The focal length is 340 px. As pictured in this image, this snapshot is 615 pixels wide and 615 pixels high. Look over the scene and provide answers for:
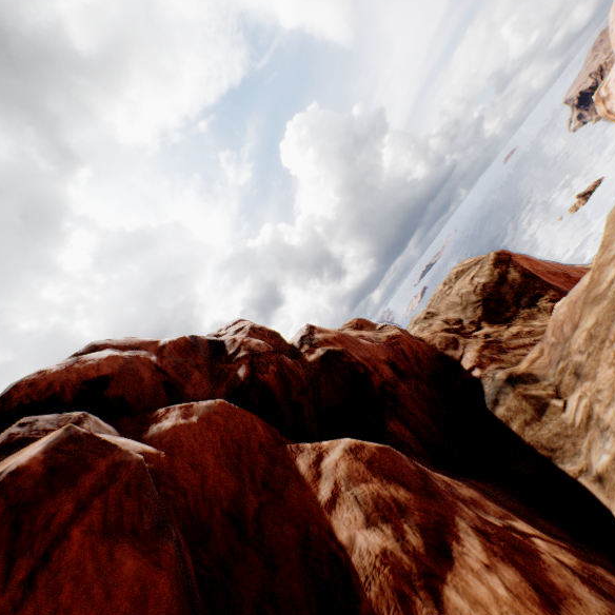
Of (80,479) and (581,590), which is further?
(581,590)

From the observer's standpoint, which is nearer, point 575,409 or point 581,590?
point 581,590

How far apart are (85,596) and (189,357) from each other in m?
7.24

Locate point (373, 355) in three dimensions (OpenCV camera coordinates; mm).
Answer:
(2563, 1864, 13146)

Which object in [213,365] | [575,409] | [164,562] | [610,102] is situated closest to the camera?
[164,562]

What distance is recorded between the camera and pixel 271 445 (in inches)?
269

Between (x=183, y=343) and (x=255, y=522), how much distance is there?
577cm

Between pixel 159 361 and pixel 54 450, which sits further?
pixel 159 361

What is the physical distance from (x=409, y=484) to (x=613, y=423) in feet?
14.6

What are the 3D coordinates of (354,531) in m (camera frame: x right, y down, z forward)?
(0.65, 3.11, 4.70)

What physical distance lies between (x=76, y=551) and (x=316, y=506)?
3.49 metres

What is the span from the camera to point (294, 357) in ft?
39.2

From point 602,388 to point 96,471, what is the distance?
9.20 m

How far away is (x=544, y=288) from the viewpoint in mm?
15323

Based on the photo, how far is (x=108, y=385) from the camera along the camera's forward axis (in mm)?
6858

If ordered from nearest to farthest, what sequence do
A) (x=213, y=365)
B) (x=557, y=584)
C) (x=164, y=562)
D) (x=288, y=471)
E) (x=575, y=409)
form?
(x=164, y=562)
(x=557, y=584)
(x=288, y=471)
(x=575, y=409)
(x=213, y=365)

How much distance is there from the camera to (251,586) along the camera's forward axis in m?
4.39

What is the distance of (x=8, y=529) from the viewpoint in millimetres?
2608

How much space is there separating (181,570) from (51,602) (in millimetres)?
1272

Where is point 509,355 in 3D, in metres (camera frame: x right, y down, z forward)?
(7.71, 1.83, 12.87)

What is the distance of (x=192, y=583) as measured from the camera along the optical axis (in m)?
3.61

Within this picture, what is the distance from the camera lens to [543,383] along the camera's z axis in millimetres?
9753

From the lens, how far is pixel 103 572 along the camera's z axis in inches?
107
